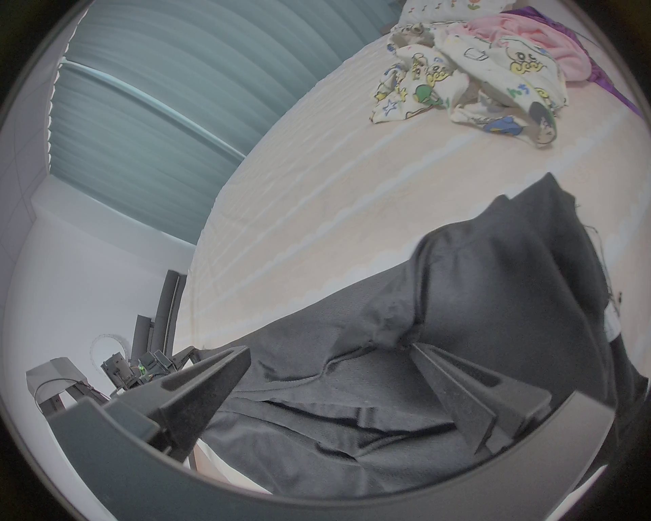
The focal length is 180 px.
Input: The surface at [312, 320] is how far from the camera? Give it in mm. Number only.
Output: 159
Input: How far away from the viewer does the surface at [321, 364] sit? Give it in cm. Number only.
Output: 13.4
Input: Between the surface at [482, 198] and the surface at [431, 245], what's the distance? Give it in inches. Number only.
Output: 2.5
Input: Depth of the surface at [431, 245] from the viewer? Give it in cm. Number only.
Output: 10.2
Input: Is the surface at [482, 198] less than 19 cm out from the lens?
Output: yes
